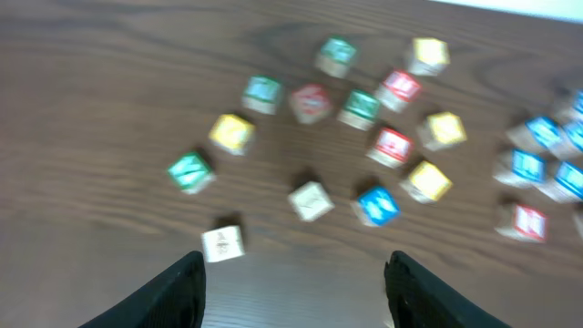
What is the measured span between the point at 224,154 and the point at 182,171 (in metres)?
0.054

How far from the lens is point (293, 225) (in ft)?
1.066

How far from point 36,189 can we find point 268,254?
25.9cm

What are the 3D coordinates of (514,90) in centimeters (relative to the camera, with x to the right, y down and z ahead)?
(28.9, -9.7, 38.3)

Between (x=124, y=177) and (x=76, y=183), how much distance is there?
5.0 centimetres

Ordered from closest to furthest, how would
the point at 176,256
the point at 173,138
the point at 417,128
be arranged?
the point at 176,256
the point at 173,138
the point at 417,128

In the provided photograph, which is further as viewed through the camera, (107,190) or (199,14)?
(199,14)

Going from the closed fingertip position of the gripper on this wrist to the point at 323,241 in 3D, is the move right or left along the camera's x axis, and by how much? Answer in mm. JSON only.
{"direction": "right", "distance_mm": 34}

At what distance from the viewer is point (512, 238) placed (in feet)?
1.109

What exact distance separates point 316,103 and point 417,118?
0.134m

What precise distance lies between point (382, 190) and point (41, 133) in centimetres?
38.3

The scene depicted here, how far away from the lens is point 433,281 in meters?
0.072

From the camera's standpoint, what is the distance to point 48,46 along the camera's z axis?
35.6cm

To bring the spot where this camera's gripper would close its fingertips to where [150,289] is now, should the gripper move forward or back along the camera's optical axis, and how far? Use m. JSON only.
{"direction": "back", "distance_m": 0.027}

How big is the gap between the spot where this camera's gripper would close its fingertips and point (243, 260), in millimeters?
234

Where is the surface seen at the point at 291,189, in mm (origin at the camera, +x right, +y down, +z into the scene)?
(-3, 28, 334)

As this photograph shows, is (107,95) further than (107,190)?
Yes

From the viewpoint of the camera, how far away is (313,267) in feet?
1.038

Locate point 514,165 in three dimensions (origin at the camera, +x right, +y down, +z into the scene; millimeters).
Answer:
(246, 1, 327)

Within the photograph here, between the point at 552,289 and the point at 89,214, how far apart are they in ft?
1.690

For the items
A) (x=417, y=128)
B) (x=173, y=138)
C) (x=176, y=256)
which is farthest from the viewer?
(x=417, y=128)

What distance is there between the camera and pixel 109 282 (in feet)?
0.983

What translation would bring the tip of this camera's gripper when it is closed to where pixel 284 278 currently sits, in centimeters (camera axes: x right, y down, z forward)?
(-0.8, 8.6, 21.7)

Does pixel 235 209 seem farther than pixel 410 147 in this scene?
No

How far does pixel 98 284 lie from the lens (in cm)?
29.9

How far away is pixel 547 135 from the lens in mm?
337

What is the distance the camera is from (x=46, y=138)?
0.330 metres
